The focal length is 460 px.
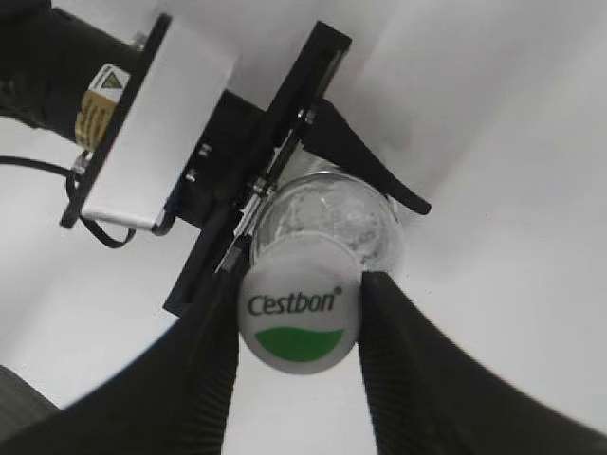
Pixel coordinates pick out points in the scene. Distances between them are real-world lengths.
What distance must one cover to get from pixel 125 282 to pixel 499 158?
0.177m

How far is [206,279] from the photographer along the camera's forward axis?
0.163m

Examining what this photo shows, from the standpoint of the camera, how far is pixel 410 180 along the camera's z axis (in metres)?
0.188

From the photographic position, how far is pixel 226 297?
10.2cm

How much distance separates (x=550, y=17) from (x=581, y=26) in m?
0.011

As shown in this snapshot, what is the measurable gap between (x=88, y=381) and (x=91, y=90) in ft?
0.535

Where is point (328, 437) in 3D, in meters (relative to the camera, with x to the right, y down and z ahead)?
(0.010, 0.100, 0.205)

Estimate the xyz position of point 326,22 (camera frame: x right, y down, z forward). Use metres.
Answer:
(0.008, -0.077, 0.191)

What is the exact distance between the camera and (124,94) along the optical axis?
0.098 m

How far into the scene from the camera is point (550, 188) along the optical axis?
175 millimetres

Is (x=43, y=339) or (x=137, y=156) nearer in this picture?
(x=137, y=156)

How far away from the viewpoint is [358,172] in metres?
0.148

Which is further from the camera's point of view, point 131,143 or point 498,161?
point 498,161

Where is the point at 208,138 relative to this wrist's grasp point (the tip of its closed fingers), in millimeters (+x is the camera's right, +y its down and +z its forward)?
(-27, -46, 14)

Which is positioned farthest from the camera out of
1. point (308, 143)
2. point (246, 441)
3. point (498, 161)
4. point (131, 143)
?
point (246, 441)

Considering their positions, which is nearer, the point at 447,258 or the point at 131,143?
the point at 131,143

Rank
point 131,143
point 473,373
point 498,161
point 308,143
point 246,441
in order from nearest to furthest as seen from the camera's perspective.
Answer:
1. point 473,373
2. point 131,143
3. point 308,143
4. point 498,161
5. point 246,441

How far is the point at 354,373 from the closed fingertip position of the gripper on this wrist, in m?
0.093

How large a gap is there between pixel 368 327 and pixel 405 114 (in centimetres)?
10.7

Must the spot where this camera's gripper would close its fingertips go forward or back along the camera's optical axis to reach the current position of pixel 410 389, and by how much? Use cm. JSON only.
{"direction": "back", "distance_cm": 4.6}

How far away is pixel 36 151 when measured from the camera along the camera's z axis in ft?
0.764

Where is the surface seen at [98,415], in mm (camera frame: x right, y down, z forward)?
(-28, 28, 64)

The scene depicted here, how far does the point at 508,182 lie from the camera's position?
0.179 m

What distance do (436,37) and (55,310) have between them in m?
0.221

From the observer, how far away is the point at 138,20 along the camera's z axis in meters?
0.212

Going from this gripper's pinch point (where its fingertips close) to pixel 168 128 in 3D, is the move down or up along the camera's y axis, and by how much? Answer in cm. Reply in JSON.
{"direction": "up", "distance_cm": 4.3}

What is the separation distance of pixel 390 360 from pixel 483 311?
110 millimetres
